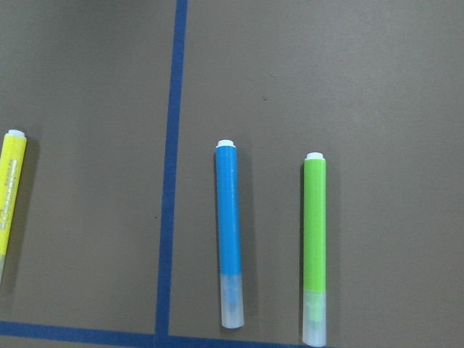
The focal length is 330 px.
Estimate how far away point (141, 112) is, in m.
0.278
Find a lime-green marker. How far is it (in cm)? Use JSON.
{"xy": [315, 335], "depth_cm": 22.8}
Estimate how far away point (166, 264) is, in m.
0.254
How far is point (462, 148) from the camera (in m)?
0.252
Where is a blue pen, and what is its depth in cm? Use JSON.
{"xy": [226, 151], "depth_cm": 25.2}
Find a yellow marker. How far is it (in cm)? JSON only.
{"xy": [13, 148], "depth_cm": 26.8}
